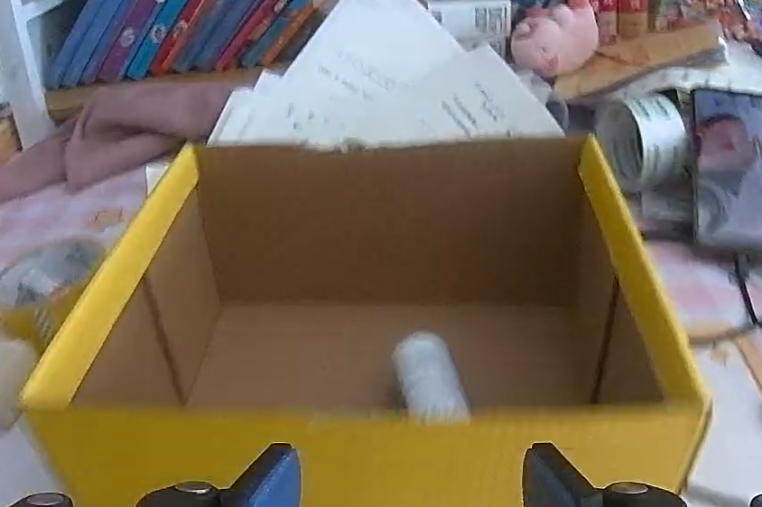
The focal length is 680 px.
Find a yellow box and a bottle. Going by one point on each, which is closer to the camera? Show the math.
Yellow box: at (376, 472), depth: about 22.1 cm
Bottle: at (427, 374), depth: about 34.2 cm
Compare the depths: 22.1 < 34.2
Closer to the camera: yellow box
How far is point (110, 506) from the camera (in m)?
0.246
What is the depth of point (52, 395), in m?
0.231
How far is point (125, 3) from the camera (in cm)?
69.9
